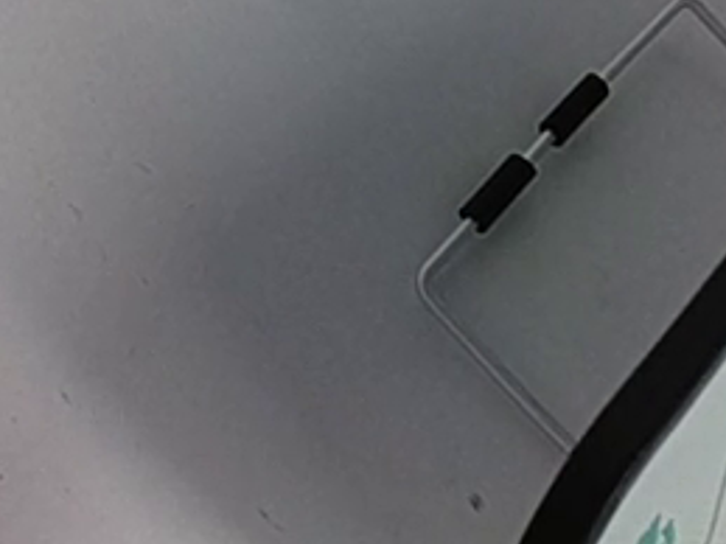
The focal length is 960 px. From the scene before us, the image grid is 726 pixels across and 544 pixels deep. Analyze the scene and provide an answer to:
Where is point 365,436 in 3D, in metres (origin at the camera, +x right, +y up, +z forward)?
(0.000, -0.048, 0.281)

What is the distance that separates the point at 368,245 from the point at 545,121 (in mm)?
74

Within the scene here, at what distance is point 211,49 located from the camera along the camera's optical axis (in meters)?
0.306

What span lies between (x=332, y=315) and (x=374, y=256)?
23 millimetres

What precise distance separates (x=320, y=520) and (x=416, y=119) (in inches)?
5.18

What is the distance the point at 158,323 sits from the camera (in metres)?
0.281

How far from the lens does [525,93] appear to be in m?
0.320

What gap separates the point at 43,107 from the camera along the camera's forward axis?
11.52 inches

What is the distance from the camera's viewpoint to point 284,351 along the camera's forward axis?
0.284 meters

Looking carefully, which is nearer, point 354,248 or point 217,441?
point 217,441

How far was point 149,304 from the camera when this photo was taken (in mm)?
282

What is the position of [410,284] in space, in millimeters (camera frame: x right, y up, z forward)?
(15, -4, 296)

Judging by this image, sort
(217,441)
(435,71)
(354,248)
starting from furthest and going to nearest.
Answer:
(435,71), (354,248), (217,441)

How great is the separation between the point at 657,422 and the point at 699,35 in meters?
0.294

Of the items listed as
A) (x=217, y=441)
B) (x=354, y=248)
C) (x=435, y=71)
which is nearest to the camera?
(x=217, y=441)

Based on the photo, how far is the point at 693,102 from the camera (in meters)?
0.330

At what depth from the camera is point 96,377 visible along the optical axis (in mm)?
274

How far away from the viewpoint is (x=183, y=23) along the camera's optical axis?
1.008 ft

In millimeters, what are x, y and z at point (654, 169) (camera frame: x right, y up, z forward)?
(101, 35, 320)

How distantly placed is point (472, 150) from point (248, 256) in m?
0.082

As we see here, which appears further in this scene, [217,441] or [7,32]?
[7,32]

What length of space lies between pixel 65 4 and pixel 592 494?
0.897 feet
